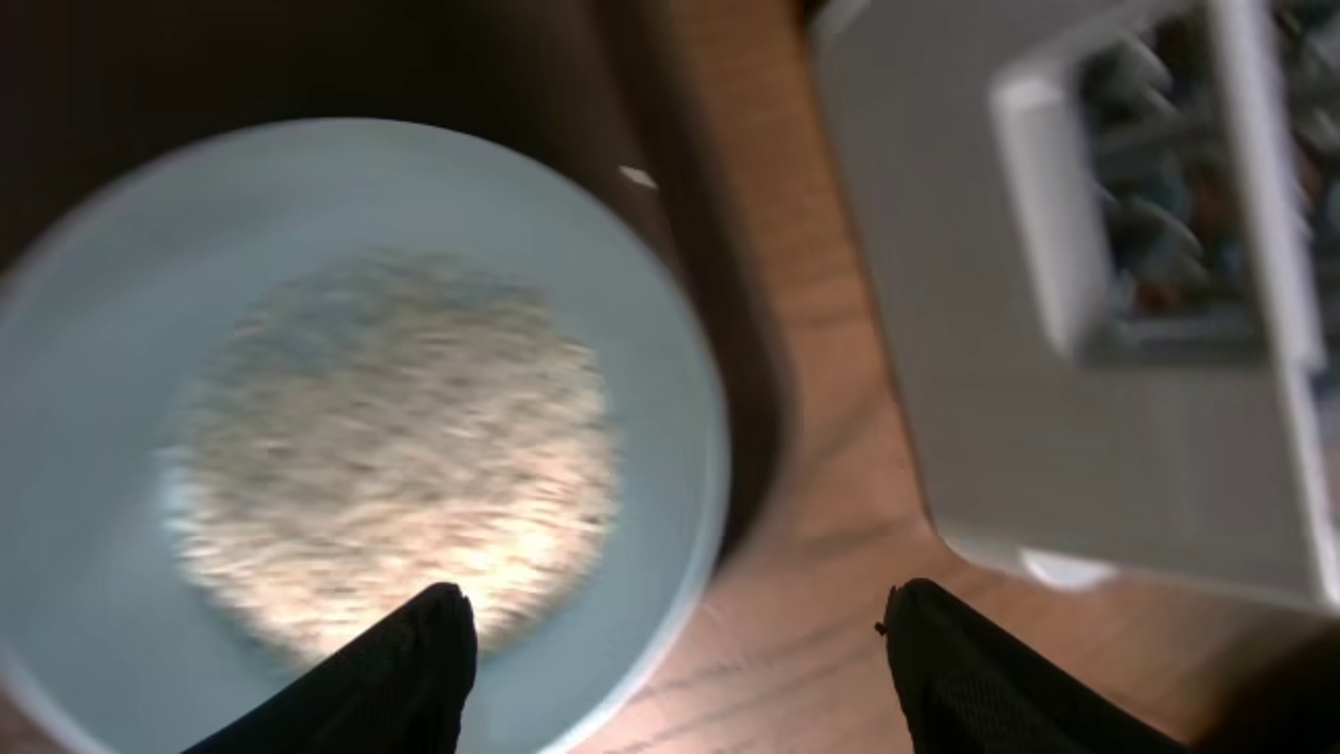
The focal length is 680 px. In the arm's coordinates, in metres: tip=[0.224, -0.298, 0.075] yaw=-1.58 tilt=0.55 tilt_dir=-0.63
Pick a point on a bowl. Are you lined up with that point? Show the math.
Bowl: at (132, 671)
Spot straight below the gripper: (572, 514)
Gap right in the picture ≈ -0.080 m
Gap up in the picture ≈ -0.019 m
Picture right, in the arm's axes = (cos(yaw), sin(yaw)) = (cos(-1.58), sin(-1.58)) = (-0.009, -1.000)
Picture up, in the arm's axes = (-sin(yaw), cos(yaw)) = (1.000, -0.009)
Move = gap right · picture right + gap up · picture up = -0.080 · (-0.009, -1.000) + (-0.019) · (1.000, -0.009) = (-0.018, 0.080) m
New position = tip + move = (0.224, -0.298) + (-0.018, 0.080) = (0.206, -0.218) m
Distance to move = √((-0.018)² + 0.080²) = 0.082 m
Lined up (within 0.02 m)? 0.082 ≥ 0.02, so no
